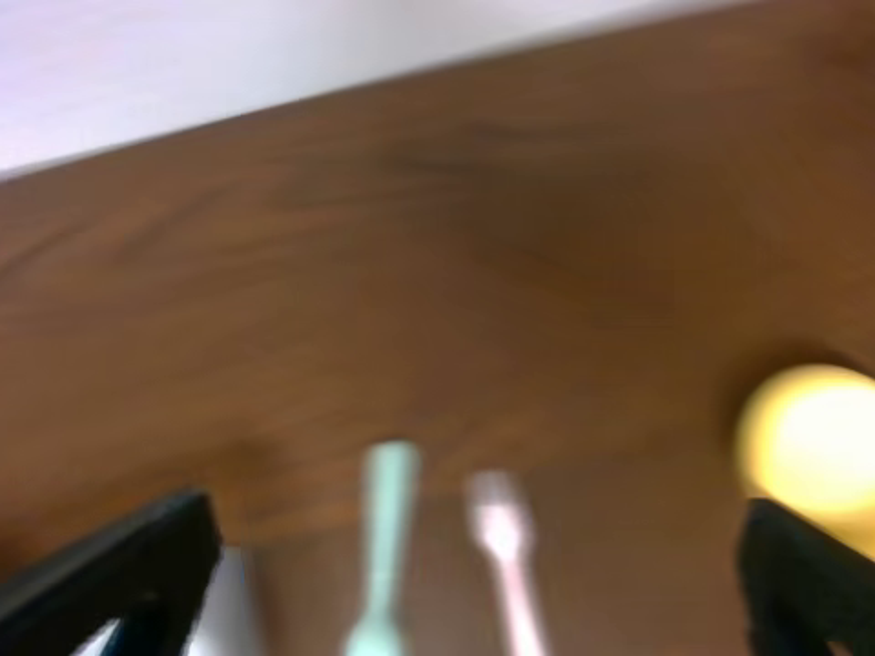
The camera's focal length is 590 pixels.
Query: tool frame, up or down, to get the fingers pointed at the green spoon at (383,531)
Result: Down.
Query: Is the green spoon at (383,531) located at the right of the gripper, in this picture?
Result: No.
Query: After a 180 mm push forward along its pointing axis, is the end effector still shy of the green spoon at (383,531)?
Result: Yes.
